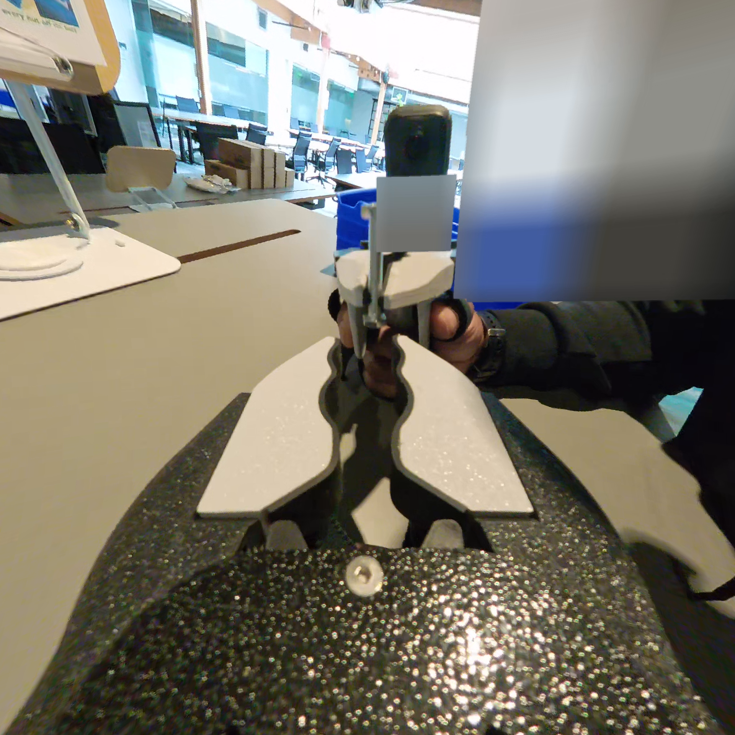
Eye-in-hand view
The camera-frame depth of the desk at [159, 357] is 25 centimeters.
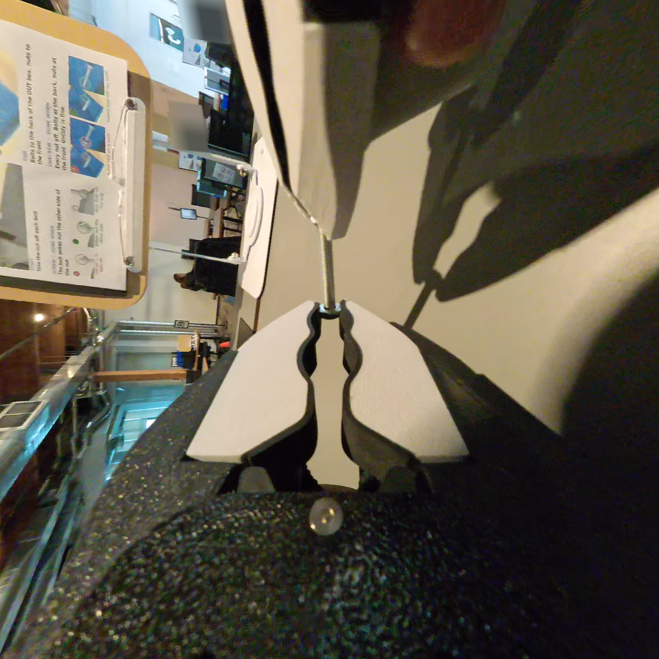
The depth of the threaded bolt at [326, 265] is 11 centimeters.
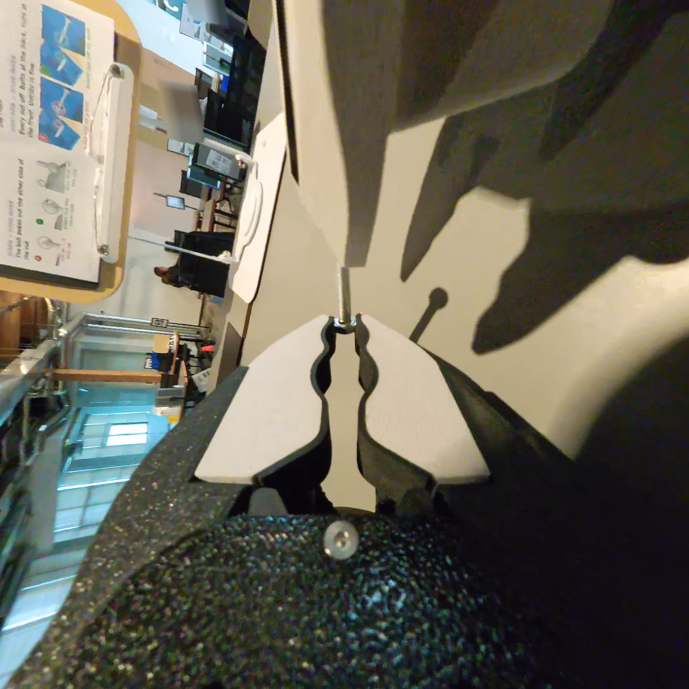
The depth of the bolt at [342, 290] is 11 centimeters.
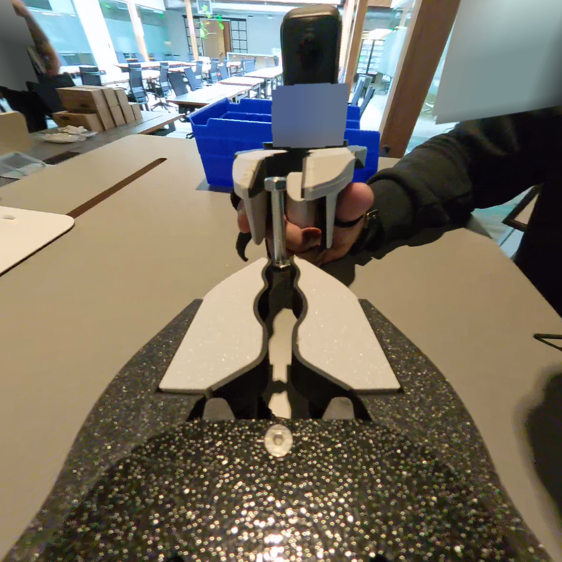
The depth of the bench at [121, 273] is 25 centimeters.
